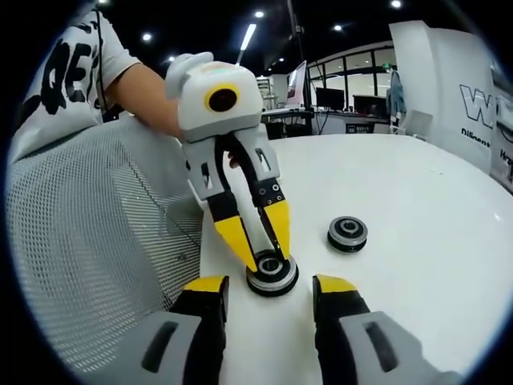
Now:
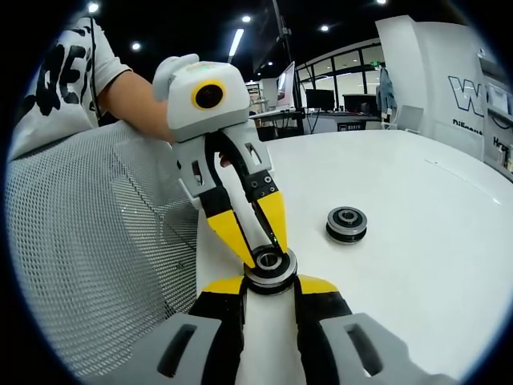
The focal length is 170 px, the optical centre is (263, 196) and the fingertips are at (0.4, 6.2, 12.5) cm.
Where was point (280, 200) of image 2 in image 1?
[285, 208]
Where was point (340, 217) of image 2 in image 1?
[341, 227]
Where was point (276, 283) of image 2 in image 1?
[276, 287]
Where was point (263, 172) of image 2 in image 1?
[271, 179]
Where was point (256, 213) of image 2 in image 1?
[262, 219]
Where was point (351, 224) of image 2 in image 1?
[352, 234]
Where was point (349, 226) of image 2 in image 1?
[349, 237]
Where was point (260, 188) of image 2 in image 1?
[268, 196]
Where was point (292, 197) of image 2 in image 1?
[296, 201]
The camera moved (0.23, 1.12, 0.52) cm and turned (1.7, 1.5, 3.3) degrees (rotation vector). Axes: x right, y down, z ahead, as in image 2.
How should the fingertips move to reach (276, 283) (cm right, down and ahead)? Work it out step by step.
In image 1: (276, 287)
Lens distortion: too large to triangulate
Estimated depth ≈ 10.7 cm
Right of the camera ≈ 0.9 cm
Down from the camera ≈ 6.0 cm
Offset = (right, down, depth) − fingertips = (0.9, 6.0, 10.7) − (0.4, 6.2, 12.5) = (0.5, -0.2, -1.8) cm
Between the fingers? yes
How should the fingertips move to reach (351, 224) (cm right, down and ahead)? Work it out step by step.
In image 1: (352, 234)
Lens distortion: too large to triangulate
Estimated depth ≈ 14.2 cm
Right of the camera ≈ 8.2 cm
Down from the camera ≈ 2.6 cm
Offset = (right, down, depth) − fingertips = (8.2, 2.6, 14.2) − (0.4, 6.2, 12.5) = (7.8, -3.6, 1.7) cm
Between the fingers? no
